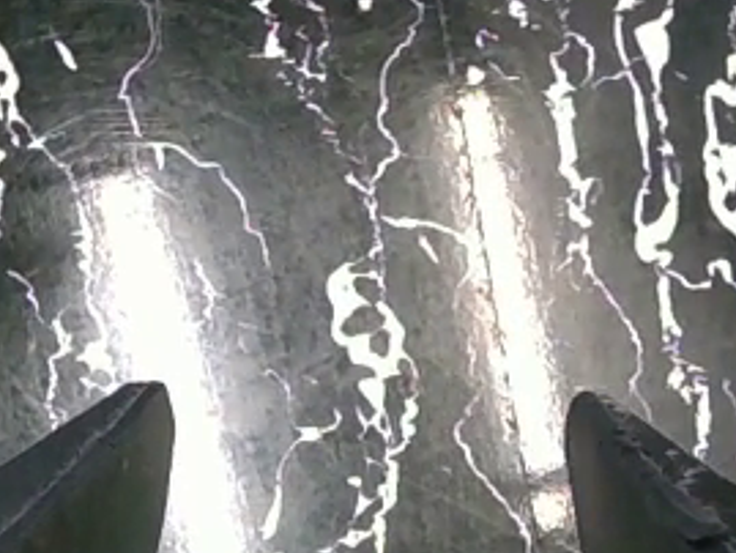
Taking 0.2 meters as the threshold, is the surface at (228, 187) beyond it from the camera? Answer: yep
Depth reading at the surface at (567, 398)? Roughly is fine. Answer: 0.42 meters
What is the depth value of the surface at (400, 307)? Roughly is fine. Answer: 0.38 meters
What's the range from the camera to the surface at (447, 305)? Roughly is fine. Answer: 0.39 meters
